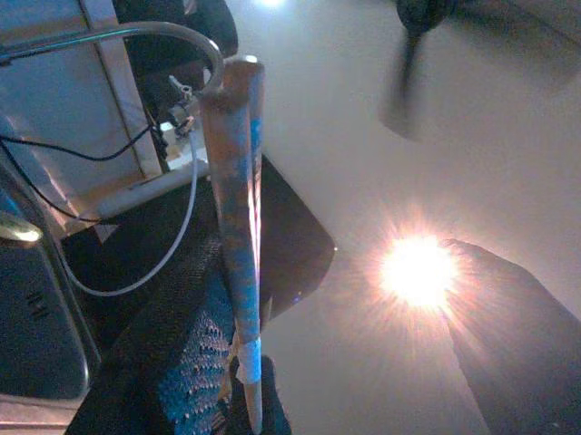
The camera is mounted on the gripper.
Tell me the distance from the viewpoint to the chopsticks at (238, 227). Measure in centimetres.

7.1 cm

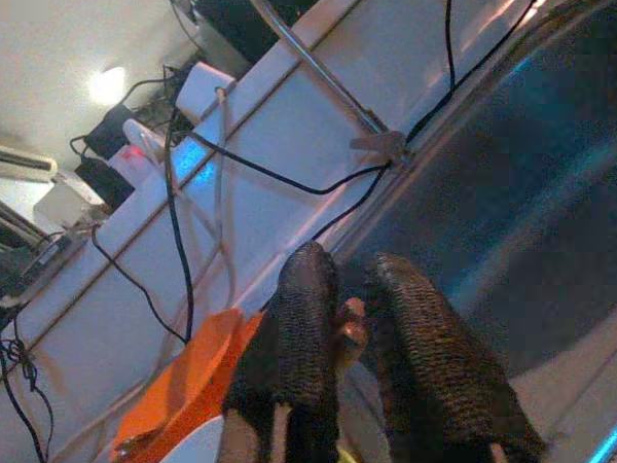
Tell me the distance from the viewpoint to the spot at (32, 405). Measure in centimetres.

51.8 cm

